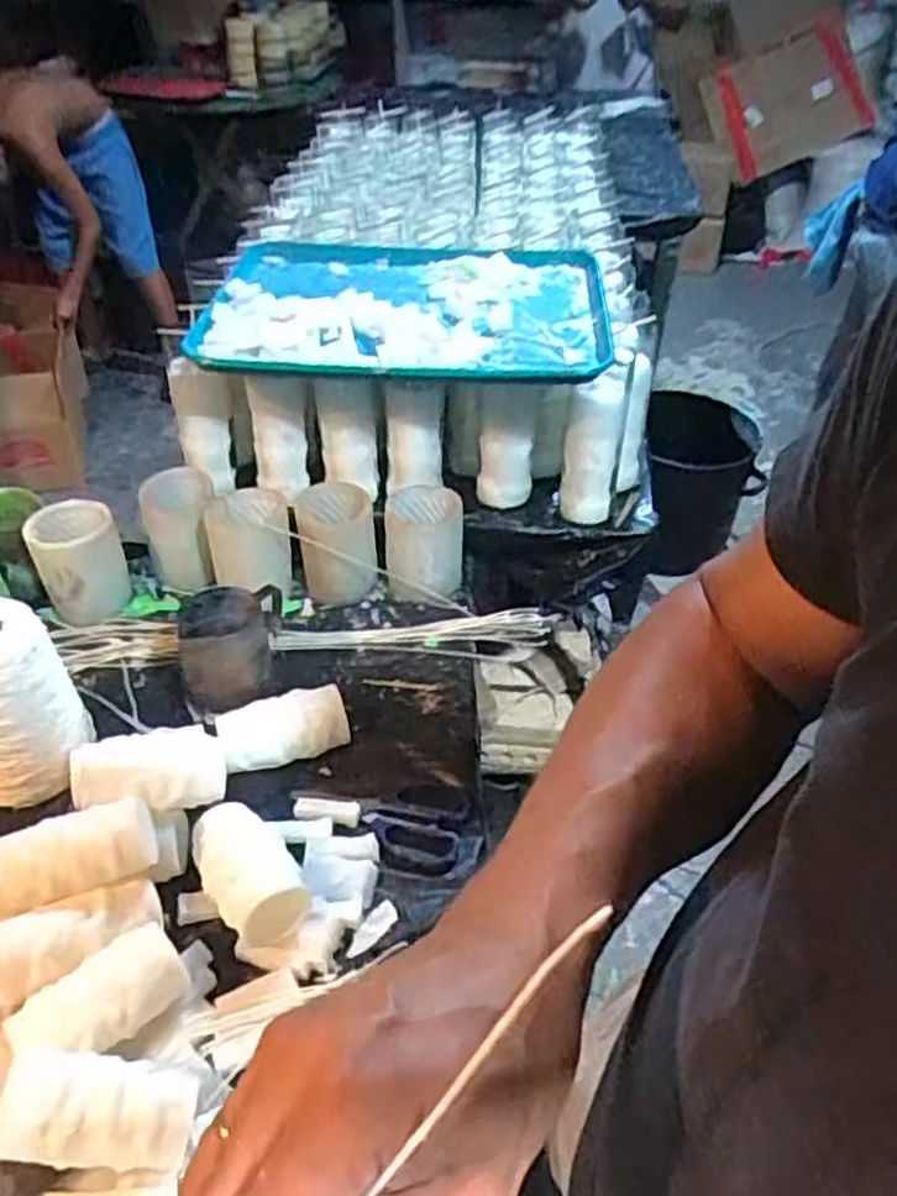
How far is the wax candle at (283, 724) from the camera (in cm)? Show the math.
Edge pixels: (223, 749), (347, 713)
Actual size ≈ 12.6 cm
Apparent size = sqrt((347 - 223)^2 + (749 - 713)^2) = 129 px
Focal length ≈ 880 px
Distance = focal length * actual size / apparent size = 880 * 12.6 / 129 = 86.0 cm
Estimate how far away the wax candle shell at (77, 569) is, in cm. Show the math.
Edge pixels: (57, 501), (100, 623)
Actual size ≈ 14.6 cm
Apparent size = sqrt((100 - 57)^2 + (623 - 501)^2) = 129 px
Distance = focal length * actual size / apparent size = 880 * 14.6 / 129 = 99.6 cm
